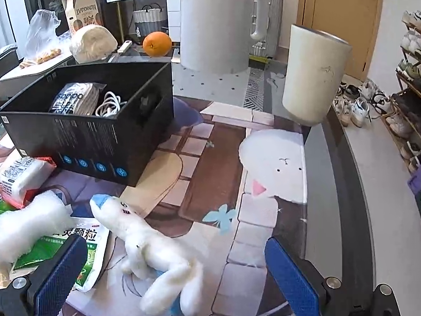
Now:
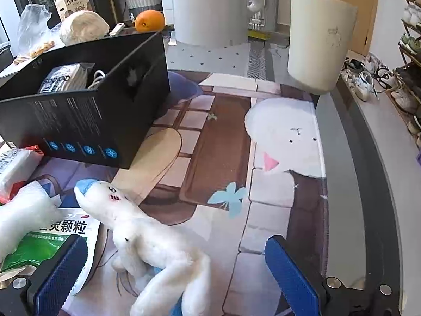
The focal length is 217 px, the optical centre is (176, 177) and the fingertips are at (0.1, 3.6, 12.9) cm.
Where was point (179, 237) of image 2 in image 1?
[179, 246]
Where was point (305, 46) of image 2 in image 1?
[299, 82]
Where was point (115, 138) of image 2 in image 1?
[126, 160]
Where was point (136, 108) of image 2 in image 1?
[145, 134]
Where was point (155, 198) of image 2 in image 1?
[157, 214]
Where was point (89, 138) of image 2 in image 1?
[102, 157]
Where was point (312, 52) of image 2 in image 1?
[305, 88]
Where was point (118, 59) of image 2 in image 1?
[133, 87]
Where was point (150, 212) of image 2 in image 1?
[154, 225]
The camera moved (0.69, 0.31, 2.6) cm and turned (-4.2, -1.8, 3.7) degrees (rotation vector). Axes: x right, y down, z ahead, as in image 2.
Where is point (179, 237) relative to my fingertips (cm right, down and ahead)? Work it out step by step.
Same point in image 1: (179, 246)
Lens distortion: small
With the camera's turn undone = (179, 246) rotated by (4.2, 1.8, -3.7) degrees = (190, 228)
Disparity in x = 190 - 179 = 11 px
Pixels from centre = 190 - 176 = 14 px
Depth = (focal length * move right - pixels from centre * move ahead) / disparity = (217 * 0.69 - 14 * 2.6) / 11 = (149.73 - 36.4) / 11 = 113.33 / 11 = 10.3 cm
Right of the camera = (x - centre x) * depth / focal length = (179 - 176) * 10.3 / 217 = 0.1 cm
Down from the camera = (y - centre y) * depth / focal length = (237 - 177) * 10.3 / 217 = 2.8 cm
From the fingertips = (right, down, depth) - fingertips = (0.1, 2.8, 10.3) - (0.1, 3.6, 12.9) = (0.0, -0.8, -2.6) cm
Would the fingertips close on that exact spot? maybe
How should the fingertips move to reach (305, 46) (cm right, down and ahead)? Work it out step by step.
Same point in image 1: (299, 82)
Lens distortion: too large to triangulate
Depth: about 17.9 cm
Right of the camera: about 14.6 cm
Down from the camera: about -14.8 cm
From the fingertips = (right, down, depth) - fingertips = (14.6, -14.8, 17.9) - (0.1, 3.6, 12.9) = (14.5, -18.4, 5.0) cm
Would the fingertips close on that exact spot? no
